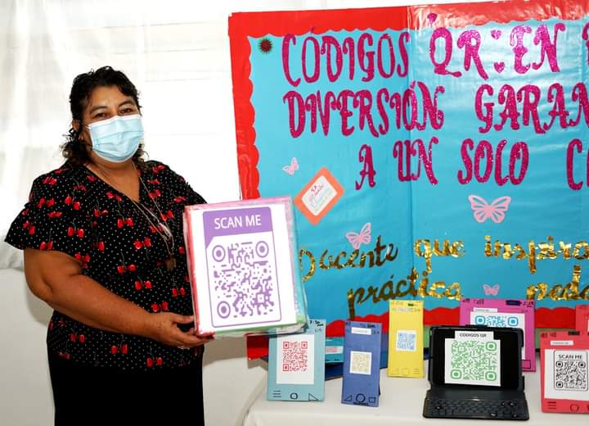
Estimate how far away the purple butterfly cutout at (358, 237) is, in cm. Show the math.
Edges: (346, 237), (371, 224)
True size ≈ 9.9 cm
Apparent size = √((371 − 346)² + (237 − 224)²) = 28 px
Focal length ≈ 740 px
Depth = focal length × true size ÷ apparent size = 740 × 9.9 ÷ 28 = 261.6 cm
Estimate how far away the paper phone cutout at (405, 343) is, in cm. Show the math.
Edges: (405, 299), (405, 377)
True size ≈ 24.5 cm
Apparent size = 377 − 299 = 78 px
Depth = focal length × true size ÷ apparent size = 740 × 24.5 ÷ 78 = 232.4 cm
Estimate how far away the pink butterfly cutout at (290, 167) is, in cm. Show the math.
Edges: (296, 158), (283, 171)
True size ≈ 6.4 cm
Apparent size = √((296 − 283)² + (171 − 158)²) = 18 px
Depth = focal length × true size ÷ apparent size = 740 × 6.4 ÷ 18 = 263.1 cm
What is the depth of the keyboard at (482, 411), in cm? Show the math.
Edges: (423, 408), (528, 410)
True size ≈ 28.7 cm
Apparent size = √((528 − 423)² + (410 − 408)²) = 105 px
Depth = focal length × true size ÷ apparent size = 740 × 28.7 ÷ 105 = 202.3 cm
